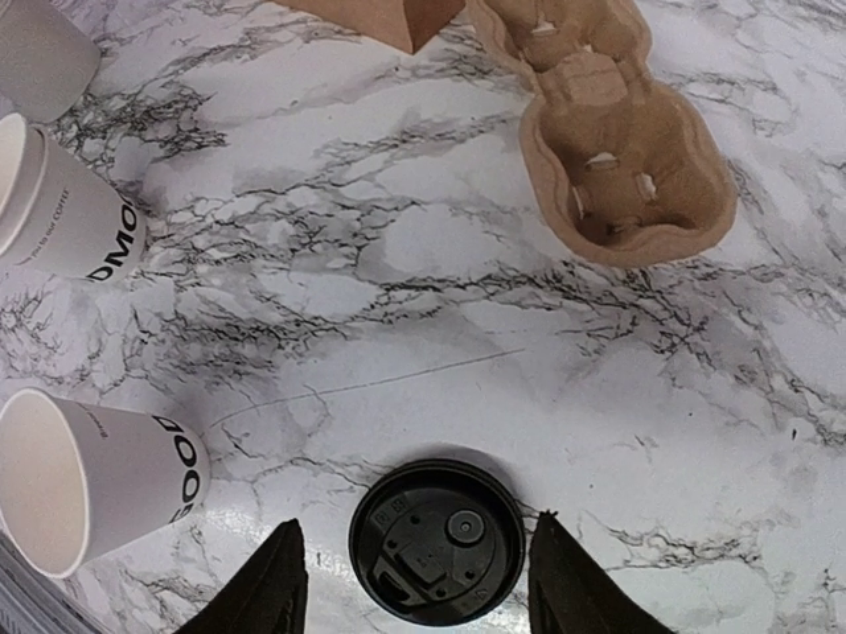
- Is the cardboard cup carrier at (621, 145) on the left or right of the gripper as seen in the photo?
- right
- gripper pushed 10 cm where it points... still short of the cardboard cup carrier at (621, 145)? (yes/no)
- yes
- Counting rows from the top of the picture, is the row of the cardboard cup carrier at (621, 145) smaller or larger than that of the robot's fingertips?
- smaller
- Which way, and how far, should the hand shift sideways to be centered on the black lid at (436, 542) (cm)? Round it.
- 1 cm right
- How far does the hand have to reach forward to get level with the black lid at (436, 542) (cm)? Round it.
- approximately 7 cm
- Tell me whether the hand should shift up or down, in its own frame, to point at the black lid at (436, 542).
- down
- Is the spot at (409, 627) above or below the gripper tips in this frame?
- below
